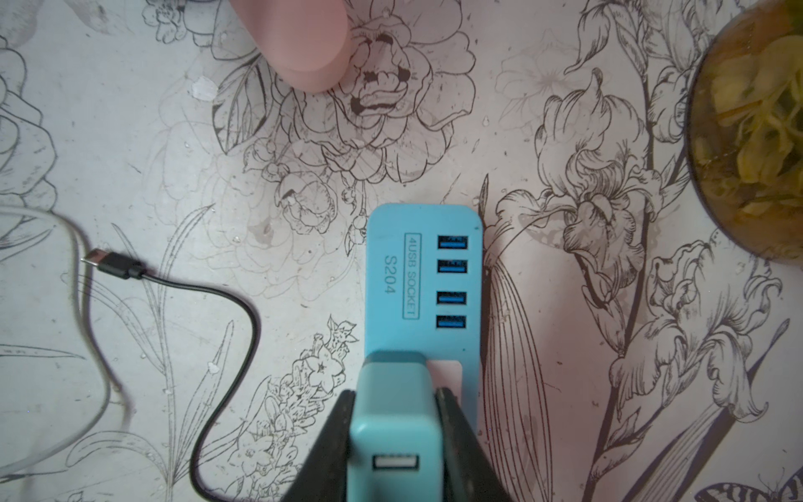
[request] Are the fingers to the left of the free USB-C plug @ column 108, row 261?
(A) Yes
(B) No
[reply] (B)
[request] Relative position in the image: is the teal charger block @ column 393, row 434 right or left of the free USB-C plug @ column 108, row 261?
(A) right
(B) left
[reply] (A)
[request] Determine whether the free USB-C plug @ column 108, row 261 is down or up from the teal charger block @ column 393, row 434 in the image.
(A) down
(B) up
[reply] (B)
